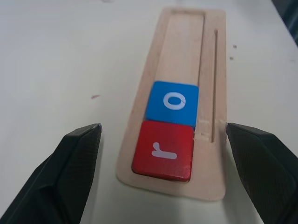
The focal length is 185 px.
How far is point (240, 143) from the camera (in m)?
0.093
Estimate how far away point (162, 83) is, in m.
0.125
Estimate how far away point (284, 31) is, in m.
0.166
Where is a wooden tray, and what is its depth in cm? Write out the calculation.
Location: (205, 93)
Edge pixels: (134, 100), (225, 106)
Size in pixels = sqrt((225 - 134)^2 + (106 - 100)^2) = 91 px
Actual size ≈ 6.1 cm
Distance = focal length * actual size / size in pixels = 185 * 6.1 / 91 = 12.4 cm
